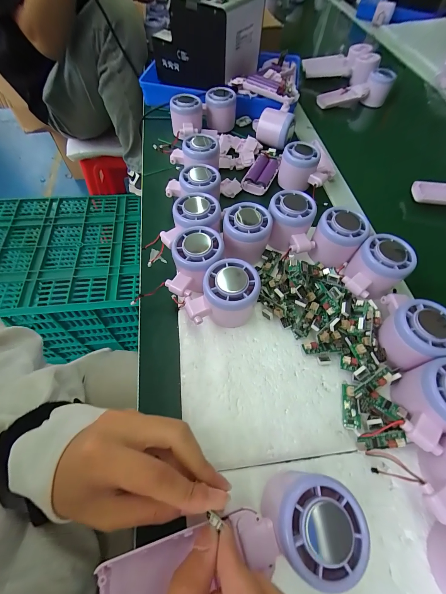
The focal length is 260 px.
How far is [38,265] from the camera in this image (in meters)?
0.729

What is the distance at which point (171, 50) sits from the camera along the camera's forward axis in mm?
497

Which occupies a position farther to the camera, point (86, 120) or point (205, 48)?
point (86, 120)

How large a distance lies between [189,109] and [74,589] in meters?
0.602

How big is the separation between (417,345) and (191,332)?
21.3 cm

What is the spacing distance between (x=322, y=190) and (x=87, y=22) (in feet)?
2.022

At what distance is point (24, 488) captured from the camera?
0.195m

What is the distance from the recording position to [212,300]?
247 mm

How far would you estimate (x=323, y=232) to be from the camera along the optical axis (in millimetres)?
304

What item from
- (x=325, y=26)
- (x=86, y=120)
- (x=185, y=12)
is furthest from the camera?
(x=325, y=26)

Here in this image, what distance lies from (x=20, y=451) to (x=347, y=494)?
241 millimetres

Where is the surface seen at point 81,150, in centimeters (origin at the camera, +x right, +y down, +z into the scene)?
(-48.2, -50.0, 88.7)

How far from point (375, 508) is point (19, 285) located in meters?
0.857

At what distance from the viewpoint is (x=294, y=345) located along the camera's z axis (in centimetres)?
27.8

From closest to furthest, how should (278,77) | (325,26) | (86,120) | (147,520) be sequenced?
(147,520) < (278,77) < (86,120) < (325,26)

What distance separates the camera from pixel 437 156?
1202 mm

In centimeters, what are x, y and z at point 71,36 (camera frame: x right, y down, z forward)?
(-33.9, -58.3, 58.2)

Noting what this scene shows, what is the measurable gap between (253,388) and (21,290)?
73.3 cm

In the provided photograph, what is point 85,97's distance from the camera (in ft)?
2.292

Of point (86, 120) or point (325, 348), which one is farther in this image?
point (86, 120)

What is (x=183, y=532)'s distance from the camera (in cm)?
17.1

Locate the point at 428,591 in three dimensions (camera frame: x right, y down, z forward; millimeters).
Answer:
(148, 213, 188)
